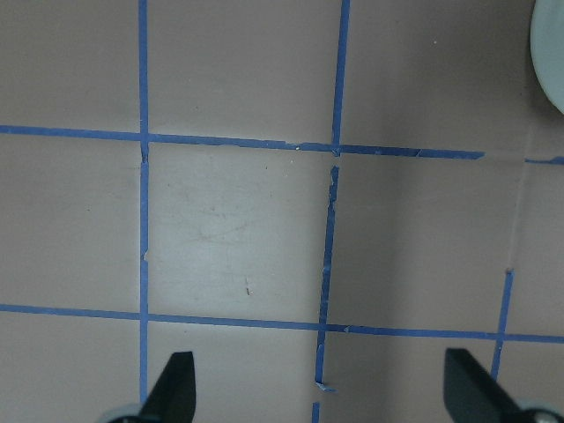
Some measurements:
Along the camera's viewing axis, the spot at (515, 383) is fifty-six centimetres out.
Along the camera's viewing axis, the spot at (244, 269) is fifty-four centimetres out.
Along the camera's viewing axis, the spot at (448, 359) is fourteen centimetres out.
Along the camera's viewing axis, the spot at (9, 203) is fifty-three centimetres out.
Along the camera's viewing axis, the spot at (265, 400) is fifty-seven centimetres out.
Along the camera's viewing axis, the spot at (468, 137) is fifty centimetres out.
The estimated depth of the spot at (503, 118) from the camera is fifty centimetres.
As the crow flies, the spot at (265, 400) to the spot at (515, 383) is thirty-five centimetres.
